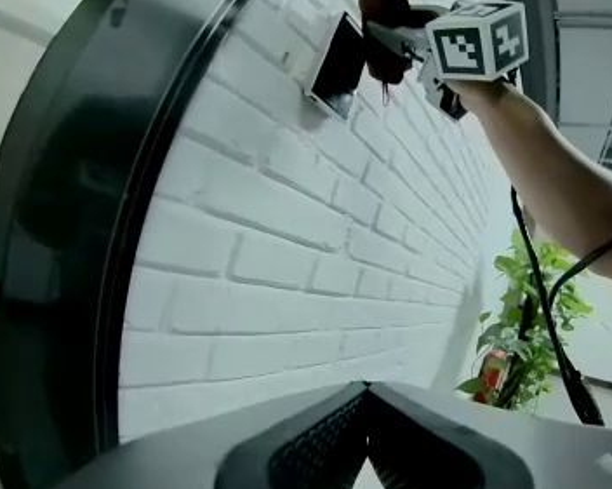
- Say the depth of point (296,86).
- 31.6 cm
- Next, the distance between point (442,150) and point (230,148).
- 61.0 cm
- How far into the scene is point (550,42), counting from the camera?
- 132.5 cm
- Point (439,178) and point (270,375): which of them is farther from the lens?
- point (439,178)
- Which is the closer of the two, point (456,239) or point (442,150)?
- point (442,150)
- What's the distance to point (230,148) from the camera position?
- 28.0 cm
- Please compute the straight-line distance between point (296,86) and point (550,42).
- 275.8 cm
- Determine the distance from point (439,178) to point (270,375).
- 63.7 cm
